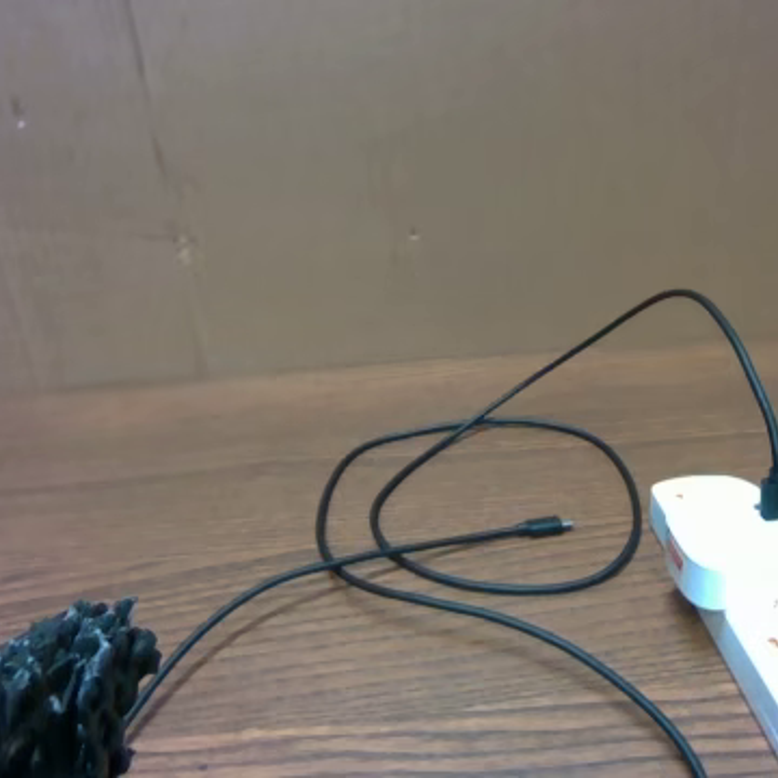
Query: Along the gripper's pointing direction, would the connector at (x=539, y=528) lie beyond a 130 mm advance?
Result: Yes
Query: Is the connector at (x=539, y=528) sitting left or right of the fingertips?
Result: Right
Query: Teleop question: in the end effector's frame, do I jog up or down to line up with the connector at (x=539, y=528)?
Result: Down
